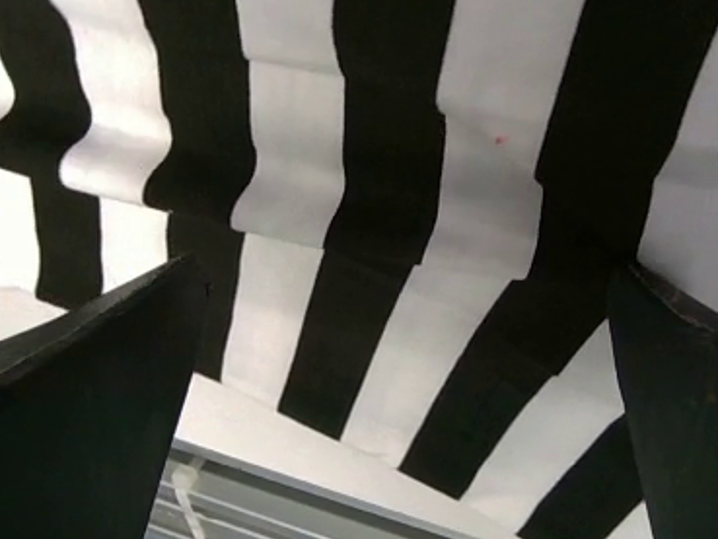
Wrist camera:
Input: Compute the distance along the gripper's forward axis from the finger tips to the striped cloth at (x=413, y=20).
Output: About 0.9 in.
